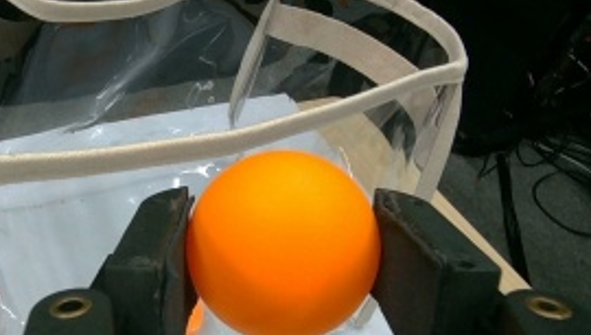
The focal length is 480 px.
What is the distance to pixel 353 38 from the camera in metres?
0.34

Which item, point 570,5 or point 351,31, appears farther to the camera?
point 570,5

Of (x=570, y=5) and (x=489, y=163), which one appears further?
(x=489, y=163)

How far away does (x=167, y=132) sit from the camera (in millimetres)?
473

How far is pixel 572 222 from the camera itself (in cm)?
154.0

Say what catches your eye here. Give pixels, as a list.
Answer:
- orange ball (283,244)

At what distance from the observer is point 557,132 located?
188.5cm

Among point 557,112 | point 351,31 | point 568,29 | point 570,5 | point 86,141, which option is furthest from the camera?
point 557,112

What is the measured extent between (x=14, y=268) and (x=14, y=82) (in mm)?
143

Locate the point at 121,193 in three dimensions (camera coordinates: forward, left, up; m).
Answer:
(0.403, 0.153, -0.023)

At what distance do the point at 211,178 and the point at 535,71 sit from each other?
159.4cm

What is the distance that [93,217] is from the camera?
0.38 metres

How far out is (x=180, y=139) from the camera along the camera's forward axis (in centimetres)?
15.2

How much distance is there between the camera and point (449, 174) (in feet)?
5.18

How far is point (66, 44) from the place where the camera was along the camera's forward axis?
0.26 meters

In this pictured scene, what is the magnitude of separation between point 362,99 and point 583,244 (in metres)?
1.54

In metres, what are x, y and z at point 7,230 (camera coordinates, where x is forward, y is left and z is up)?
(0.350, 0.227, -0.050)

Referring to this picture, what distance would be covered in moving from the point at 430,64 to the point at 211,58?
0.16 m
